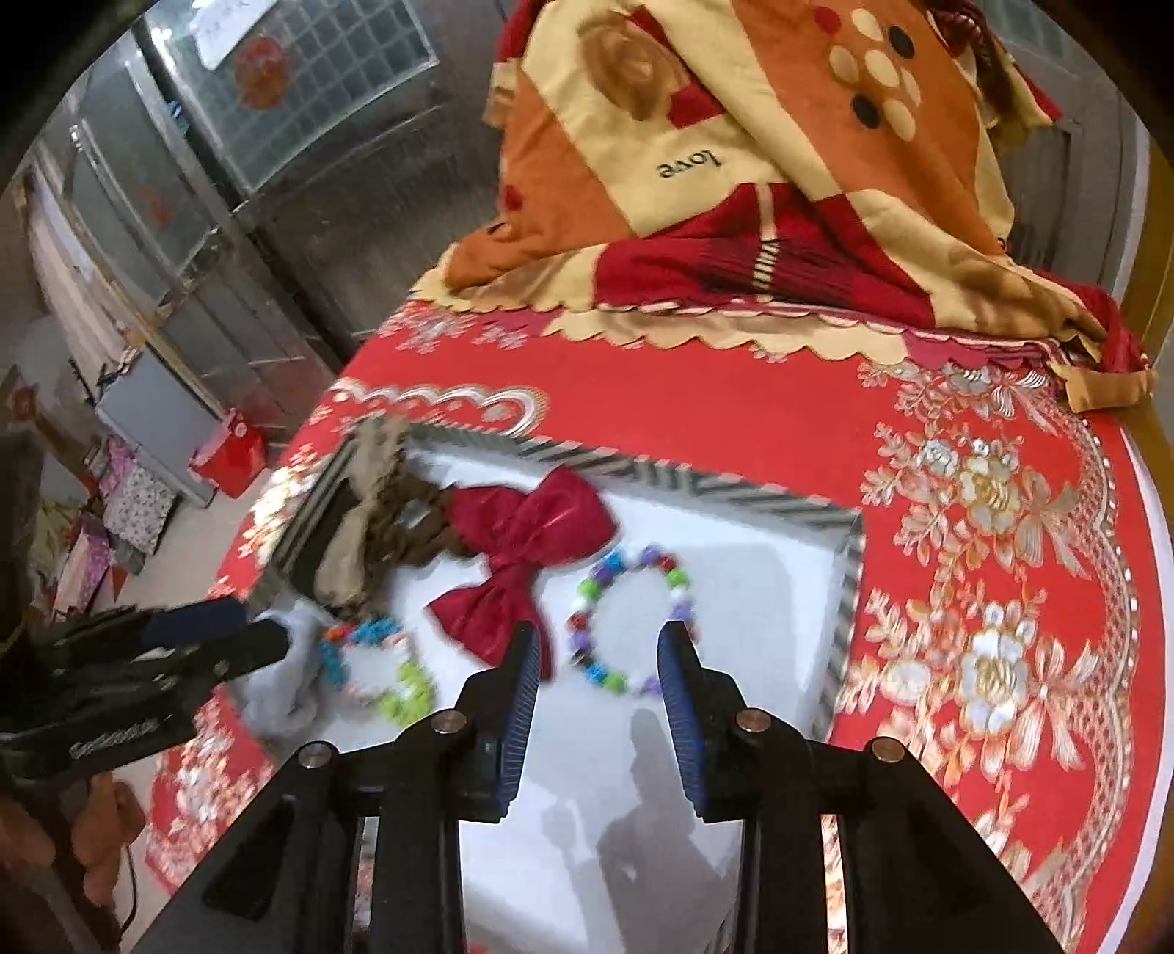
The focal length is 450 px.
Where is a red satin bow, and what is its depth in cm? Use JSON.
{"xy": [556, 525], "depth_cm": 22.6}
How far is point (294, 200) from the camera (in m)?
0.622
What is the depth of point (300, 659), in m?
0.211
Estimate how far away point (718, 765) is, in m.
0.070
